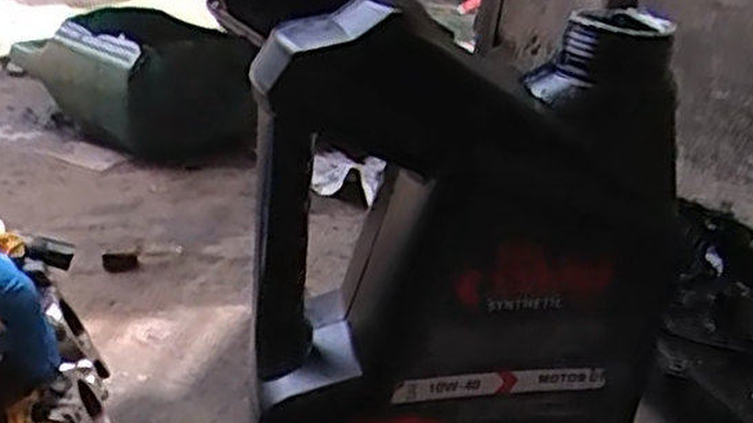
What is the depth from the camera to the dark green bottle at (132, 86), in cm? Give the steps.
Opposite edges: (11, 47), (254, 129)
True span across the line of sight ≈ 30.3 cm
Span in the image = √((254 - 11)² + (129 - 47)²) = 256 px
Focal length ≈ 850 px
Depth = focal length · true span / span in the image = 850 · 30.3 / 256 = 100.6 cm
